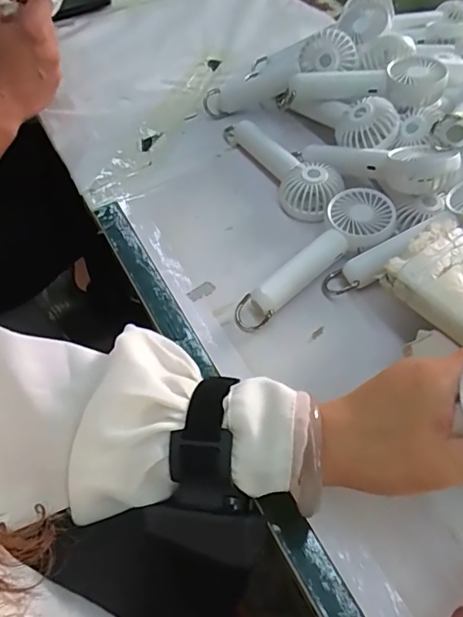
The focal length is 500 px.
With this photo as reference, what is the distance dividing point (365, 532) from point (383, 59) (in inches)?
17.70

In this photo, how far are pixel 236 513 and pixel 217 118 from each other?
1.406 feet

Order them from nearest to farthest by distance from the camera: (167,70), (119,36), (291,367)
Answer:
(291,367), (167,70), (119,36)

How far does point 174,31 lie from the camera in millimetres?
690

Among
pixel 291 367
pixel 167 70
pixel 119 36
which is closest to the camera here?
pixel 291 367

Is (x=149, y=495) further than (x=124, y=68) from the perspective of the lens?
No

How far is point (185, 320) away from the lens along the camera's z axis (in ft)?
1.327

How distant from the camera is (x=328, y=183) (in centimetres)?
45.0

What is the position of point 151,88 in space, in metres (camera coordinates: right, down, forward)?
(-0.095, -0.262, 0.604)

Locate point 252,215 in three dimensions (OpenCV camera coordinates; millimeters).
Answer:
(20, -86, 464)

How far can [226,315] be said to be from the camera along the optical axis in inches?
15.88

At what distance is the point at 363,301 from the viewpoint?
15.76 inches

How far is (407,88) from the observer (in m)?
0.487

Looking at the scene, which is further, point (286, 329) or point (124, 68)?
point (124, 68)

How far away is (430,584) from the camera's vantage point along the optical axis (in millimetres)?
280

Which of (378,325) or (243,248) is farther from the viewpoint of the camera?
(243,248)

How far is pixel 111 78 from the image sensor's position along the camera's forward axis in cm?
61.7

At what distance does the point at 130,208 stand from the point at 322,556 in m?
0.346

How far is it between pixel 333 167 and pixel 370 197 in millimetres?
59

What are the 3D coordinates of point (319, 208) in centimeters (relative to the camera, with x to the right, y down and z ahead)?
(8.0, -9.0, 45.0)

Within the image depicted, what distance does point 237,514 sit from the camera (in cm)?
27.8

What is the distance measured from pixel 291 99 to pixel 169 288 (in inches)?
9.52

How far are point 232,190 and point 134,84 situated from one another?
23.0cm
